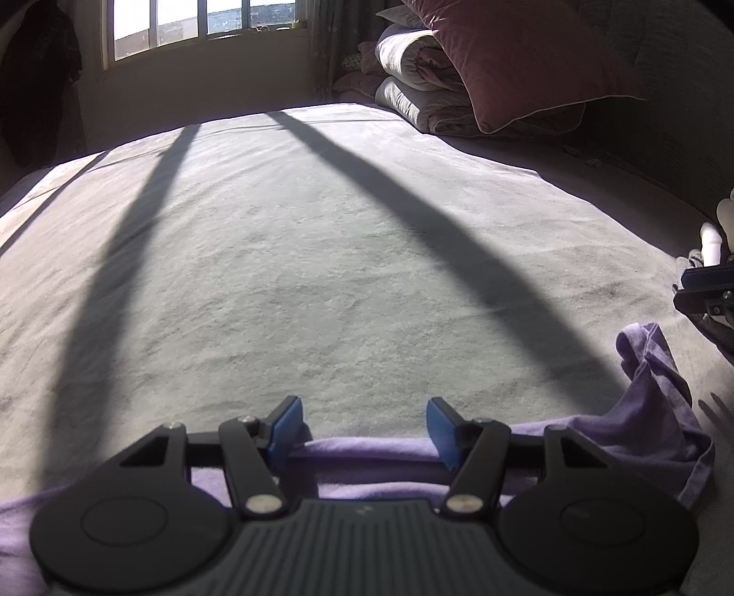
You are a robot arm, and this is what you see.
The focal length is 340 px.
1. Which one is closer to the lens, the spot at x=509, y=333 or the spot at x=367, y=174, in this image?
The spot at x=509, y=333 is nearer.
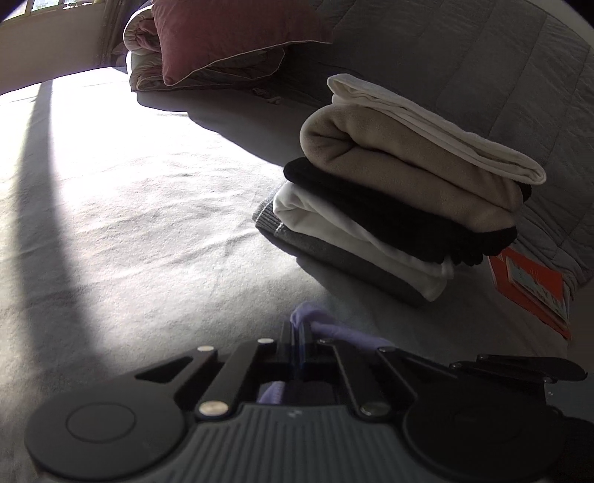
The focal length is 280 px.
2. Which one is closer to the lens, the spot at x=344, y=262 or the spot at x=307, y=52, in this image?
The spot at x=344, y=262 is nearer.
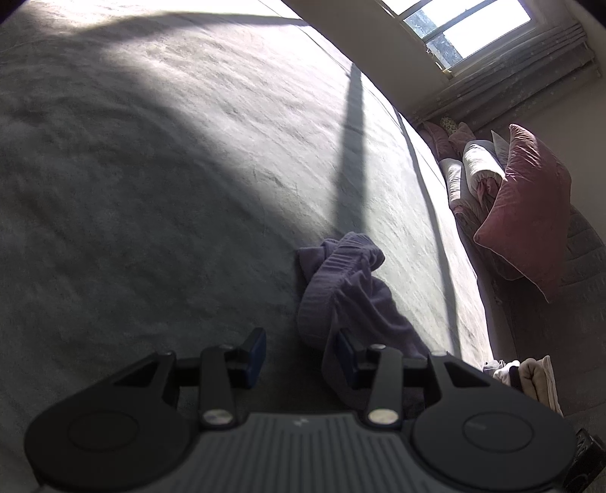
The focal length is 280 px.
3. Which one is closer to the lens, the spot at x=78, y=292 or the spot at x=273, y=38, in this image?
The spot at x=78, y=292 is nearer.
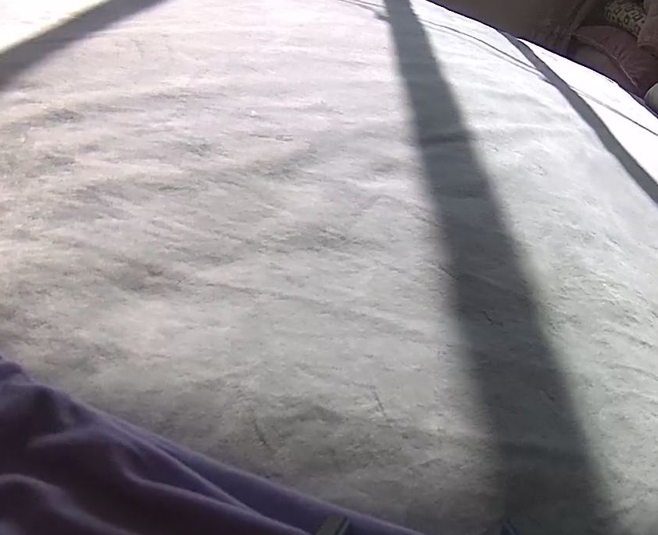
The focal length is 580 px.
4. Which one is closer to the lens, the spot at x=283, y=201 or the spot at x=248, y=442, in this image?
The spot at x=248, y=442 is nearer.
